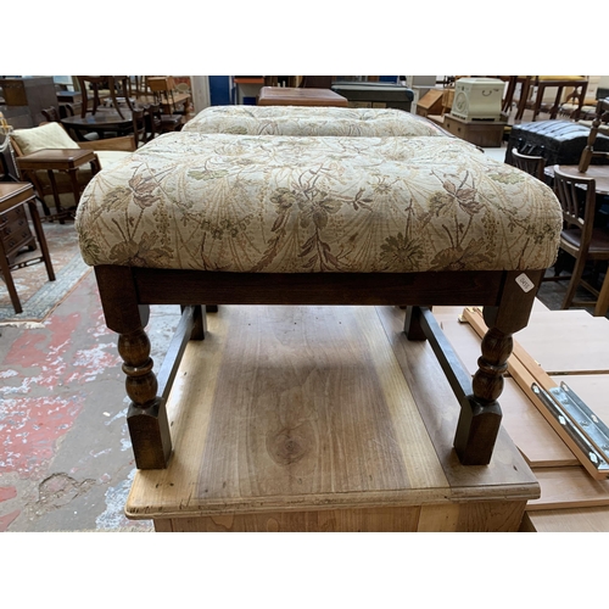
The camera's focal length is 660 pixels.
Operator: 540 millimetres: is the turned wooden leg at (137, 368) farther than that from the camera? Answer in JSON.
Robot: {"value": true}
Operator: Let me check the distance from the turned wooden leg at (137, 368) to the beige floral cushion at (318, 208). [millimetres] A rough figure will do. Answer in JSON.
Robot: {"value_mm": 292}
Operator: What is the depth value of the beige floral cushion at (318, 208) (millimetres)? A rough figure will do. Answer in JSON.
Robot: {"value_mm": 686}
Operator: Depth to the wooden stool frame at (314, 291), please. [millimetres] A rough figure will do. Answer in JSON.
Robot: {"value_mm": 747}
Operator: How much distance lies between the wooden stool frame at (314, 291) and the surface at (431, 521), point to point (millimetres)? A rough figure will do. Answer in JSON.
Robot: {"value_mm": 355}
Operator: Now determine: the surface at (180, 225) or the surface at (431, 521), which is farther from the camera? Answer in JSON.
Robot: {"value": "surface at (431, 521)"}
